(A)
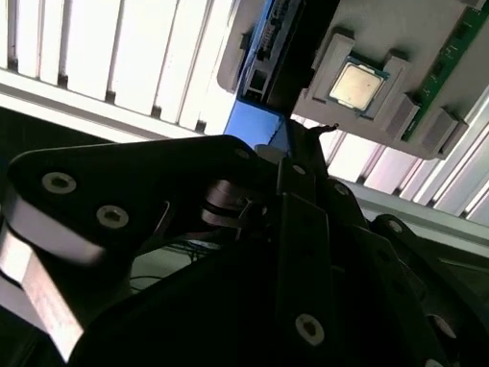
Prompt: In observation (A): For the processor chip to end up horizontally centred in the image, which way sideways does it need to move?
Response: left

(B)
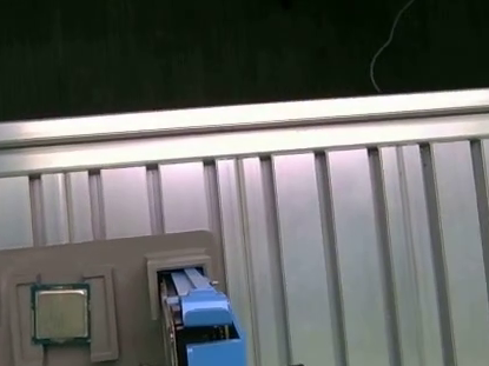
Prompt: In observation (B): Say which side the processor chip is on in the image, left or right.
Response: left

